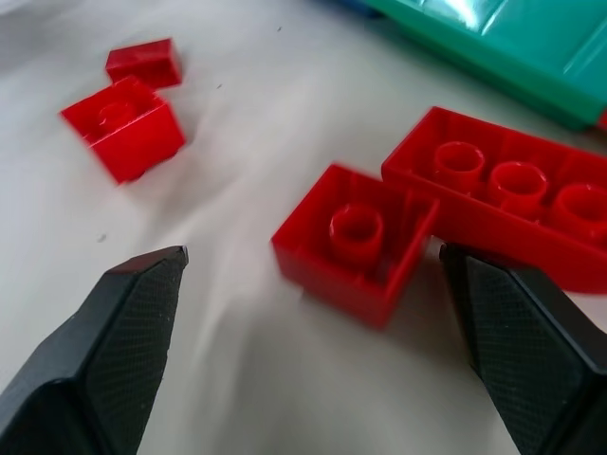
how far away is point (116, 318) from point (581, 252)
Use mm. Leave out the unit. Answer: 97
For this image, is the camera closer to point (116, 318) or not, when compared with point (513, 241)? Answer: Yep
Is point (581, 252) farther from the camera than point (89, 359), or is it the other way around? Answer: point (581, 252)
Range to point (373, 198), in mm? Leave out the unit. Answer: 105
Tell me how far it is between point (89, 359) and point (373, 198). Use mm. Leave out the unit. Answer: 77
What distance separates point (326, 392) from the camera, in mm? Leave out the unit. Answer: 95
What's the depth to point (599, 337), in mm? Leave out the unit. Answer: 59
